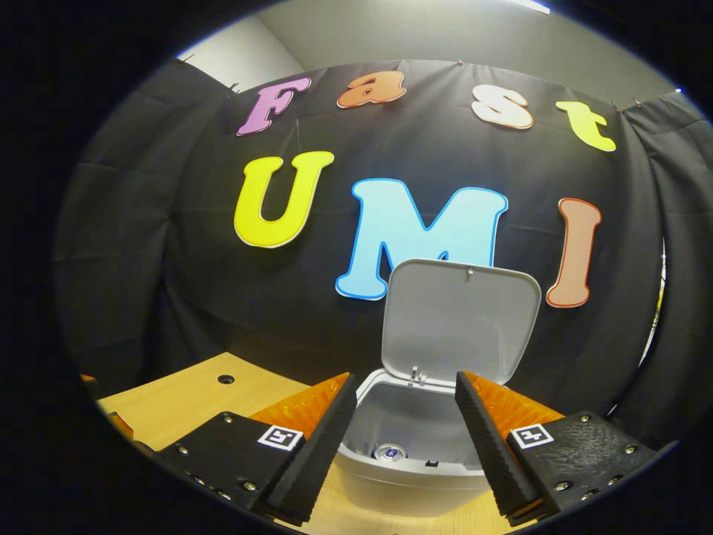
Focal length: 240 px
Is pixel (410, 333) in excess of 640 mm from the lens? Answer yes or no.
no

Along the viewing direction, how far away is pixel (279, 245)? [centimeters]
about 58.8 cm

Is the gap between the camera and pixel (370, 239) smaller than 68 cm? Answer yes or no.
yes

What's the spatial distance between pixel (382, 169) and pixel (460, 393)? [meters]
about 0.534 m

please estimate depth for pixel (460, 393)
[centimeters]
about 11.7 cm

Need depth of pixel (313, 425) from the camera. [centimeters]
about 8.1 cm

